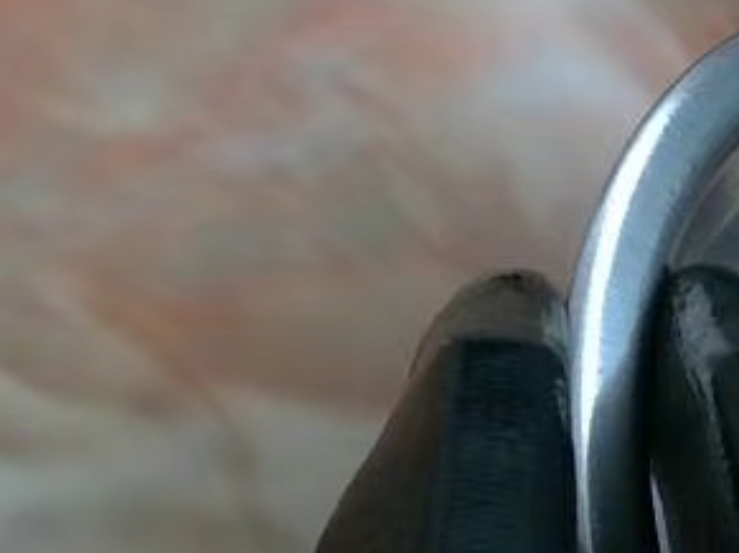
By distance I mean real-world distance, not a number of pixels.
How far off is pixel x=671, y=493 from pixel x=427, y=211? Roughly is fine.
4 in
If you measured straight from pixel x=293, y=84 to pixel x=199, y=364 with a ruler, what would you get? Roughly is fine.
2 in
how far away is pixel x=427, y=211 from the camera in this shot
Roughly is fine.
7 in
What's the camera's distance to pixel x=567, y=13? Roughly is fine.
8 in
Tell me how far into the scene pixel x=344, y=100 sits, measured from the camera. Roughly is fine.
7 in
